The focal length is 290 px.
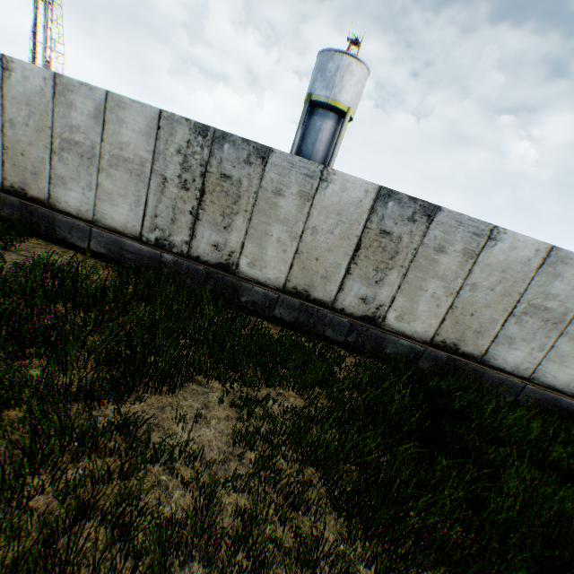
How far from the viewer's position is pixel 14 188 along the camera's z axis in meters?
7.04

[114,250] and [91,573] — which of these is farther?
[114,250]

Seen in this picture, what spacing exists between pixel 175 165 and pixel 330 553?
7.01 m

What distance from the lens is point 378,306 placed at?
263 inches

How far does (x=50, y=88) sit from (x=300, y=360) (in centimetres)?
792

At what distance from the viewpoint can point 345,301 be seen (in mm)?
6754

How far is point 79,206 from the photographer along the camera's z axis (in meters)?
6.95

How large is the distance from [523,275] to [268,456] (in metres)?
6.28

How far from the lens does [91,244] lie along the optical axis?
23.5 ft

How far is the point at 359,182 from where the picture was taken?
235 inches

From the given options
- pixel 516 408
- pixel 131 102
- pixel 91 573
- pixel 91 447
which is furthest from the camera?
pixel 516 408

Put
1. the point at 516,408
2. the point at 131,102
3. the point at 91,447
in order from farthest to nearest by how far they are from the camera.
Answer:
the point at 516,408 → the point at 131,102 → the point at 91,447

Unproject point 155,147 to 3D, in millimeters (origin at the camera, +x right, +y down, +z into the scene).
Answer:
(-2890, -3067, 6312)

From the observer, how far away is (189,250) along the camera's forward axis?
22.6 ft

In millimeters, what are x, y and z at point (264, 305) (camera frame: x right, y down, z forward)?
(-559, 449, 7012)

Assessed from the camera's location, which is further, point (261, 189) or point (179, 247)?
point (179, 247)

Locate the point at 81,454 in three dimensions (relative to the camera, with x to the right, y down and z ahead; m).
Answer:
(-2.15, 1.74, 2.99)

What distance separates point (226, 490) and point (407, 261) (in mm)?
5362

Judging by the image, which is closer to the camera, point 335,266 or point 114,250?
point 335,266

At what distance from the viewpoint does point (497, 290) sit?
623cm

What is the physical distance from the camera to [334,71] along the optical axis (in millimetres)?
20141

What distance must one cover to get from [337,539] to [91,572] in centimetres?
210

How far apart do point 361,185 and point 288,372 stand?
13.4 ft
